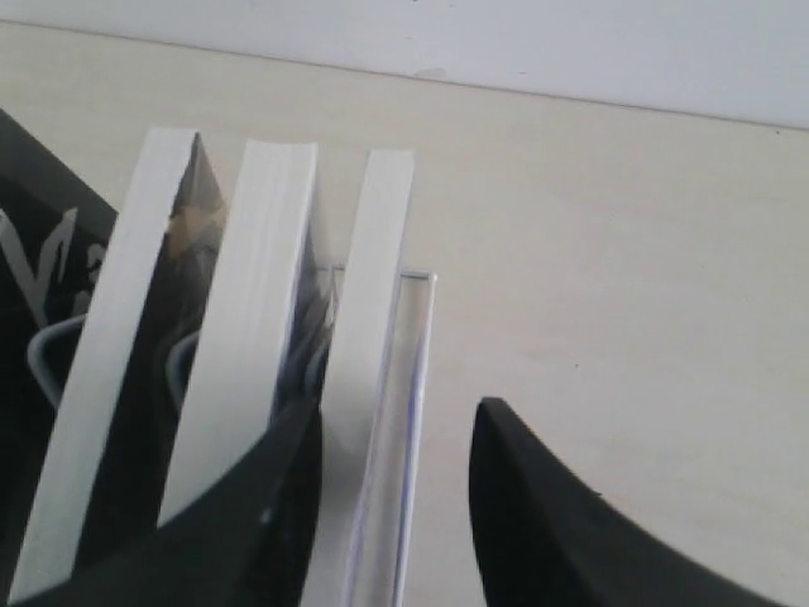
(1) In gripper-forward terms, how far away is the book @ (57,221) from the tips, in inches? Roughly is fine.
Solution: 3 in
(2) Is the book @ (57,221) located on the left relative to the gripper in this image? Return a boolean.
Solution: true
